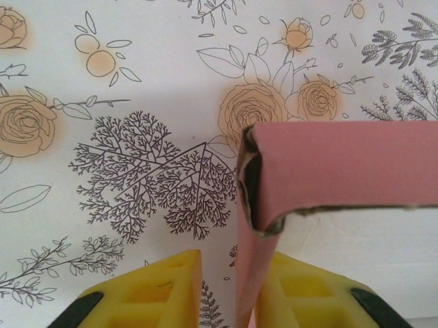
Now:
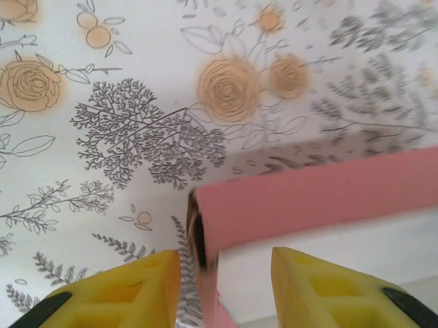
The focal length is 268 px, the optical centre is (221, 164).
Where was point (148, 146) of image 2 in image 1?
[163, 190]
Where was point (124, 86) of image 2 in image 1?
[133, 120]
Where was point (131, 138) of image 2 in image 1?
[143, 182]
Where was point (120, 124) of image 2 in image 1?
[129, 166]
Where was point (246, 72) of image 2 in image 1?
[271, 97]
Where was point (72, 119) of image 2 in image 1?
[71, 164]
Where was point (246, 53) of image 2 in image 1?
[271, 76]
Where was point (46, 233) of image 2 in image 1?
[42, 304]
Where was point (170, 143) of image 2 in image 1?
[188, 184]
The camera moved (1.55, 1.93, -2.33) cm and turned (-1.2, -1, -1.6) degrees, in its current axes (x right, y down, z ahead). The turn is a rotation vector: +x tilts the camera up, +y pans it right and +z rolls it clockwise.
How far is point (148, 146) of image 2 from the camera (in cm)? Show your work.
In image 1: (163, 190)
Lens distortion: small
Corrected for the turn = (163, 190) rotated by (1.2, 1, 1.6) degrees = (167, 183)
Parallax in y = 183 - 146 = 37 px
Pixels from centre = 183 - 164 = 19 px
Depth = (focal length * move down - pixels from centre * move ahead) / parallax = (268 * 1.93 - 19 * (-2.33)) / 37 = (517.24 - (-44.27)) / 37 = 561.51 / 37 = 15.2 cm
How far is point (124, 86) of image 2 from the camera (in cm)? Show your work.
In image 1: (133, 120)
Lens distortion: small
Corrected for the turn = (133, 120) rotated by (1.2, 1, 1.6) degrees = (139, 112)
Parallax in y = 112 - 86 = 26 px
Pixels from centre = 112 - 164 = -52 px
Depth = (focal length * move down - pixels from centre * move ahead) / parallax = (268 * 1.93 - (-52) * (-2.33)) / 26 = (517.24 - 121.16) / 26 = 396.08 / 26 = 15.2 cm
